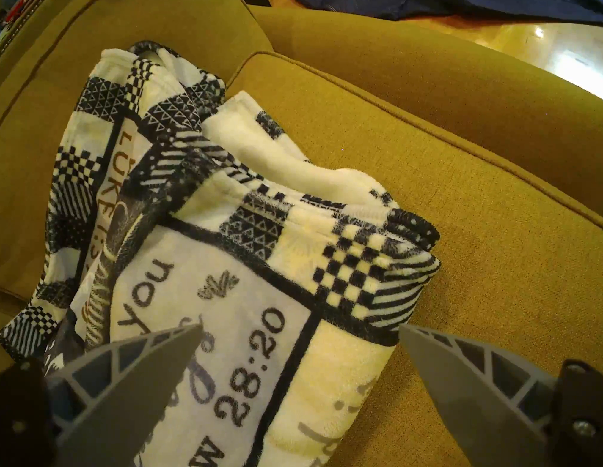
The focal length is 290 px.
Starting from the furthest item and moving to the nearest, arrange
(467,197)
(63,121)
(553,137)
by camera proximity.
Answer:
(63,121), (553,137), (467,197)

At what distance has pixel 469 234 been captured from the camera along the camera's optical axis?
0.871 feet

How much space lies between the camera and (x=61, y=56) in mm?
322

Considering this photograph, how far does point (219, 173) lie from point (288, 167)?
81mm

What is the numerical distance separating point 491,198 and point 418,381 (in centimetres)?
19.0

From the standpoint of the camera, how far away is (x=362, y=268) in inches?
7.90

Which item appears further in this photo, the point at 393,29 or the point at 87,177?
the point at 393,29

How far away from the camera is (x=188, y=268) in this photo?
21.5 cm

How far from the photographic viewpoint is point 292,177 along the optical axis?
291 mm

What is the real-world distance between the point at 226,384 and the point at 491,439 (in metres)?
0.17

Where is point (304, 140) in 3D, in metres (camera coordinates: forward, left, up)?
(0.335, -0.003, 0.108)

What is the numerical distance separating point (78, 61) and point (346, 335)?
46.9 centimetres

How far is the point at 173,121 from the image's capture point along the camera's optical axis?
296 millimetres

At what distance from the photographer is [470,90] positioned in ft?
1.17

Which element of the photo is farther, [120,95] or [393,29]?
[393,29]

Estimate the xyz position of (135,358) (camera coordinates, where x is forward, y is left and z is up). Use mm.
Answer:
(76, 48, -35)

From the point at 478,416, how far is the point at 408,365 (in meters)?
0.20

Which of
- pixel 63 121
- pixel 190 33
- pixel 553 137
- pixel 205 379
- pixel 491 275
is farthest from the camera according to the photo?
pixel 190 33

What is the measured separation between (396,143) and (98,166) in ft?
1.23

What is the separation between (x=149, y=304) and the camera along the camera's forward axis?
204 millimetres

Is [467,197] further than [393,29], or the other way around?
[393,29]

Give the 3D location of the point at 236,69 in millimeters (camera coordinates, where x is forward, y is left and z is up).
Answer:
(436, 100, 255)

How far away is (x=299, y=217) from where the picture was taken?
23.2cm
